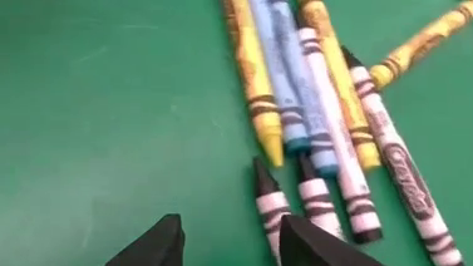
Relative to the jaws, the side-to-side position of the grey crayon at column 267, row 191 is 0.5 in right.
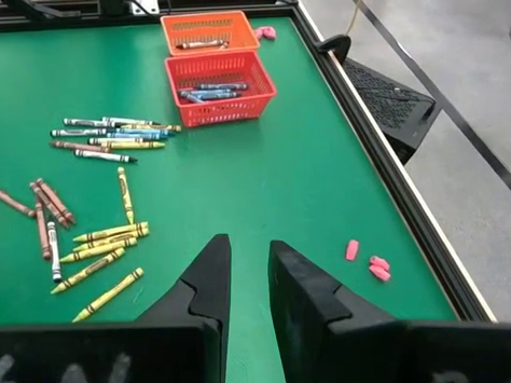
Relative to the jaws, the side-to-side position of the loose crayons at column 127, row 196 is 5.3 in left.
